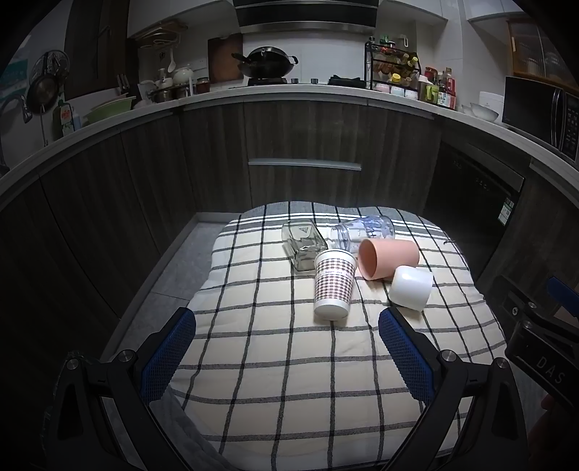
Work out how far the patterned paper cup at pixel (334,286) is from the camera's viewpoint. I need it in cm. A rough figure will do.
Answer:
30
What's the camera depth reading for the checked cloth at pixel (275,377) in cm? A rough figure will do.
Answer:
25
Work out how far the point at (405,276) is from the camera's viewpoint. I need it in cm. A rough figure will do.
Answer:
31
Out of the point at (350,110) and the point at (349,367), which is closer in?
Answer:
point at (349,367)
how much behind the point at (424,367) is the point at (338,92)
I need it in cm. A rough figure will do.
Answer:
74
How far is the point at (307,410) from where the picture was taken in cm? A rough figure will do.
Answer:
21
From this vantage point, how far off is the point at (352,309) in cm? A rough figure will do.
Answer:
33
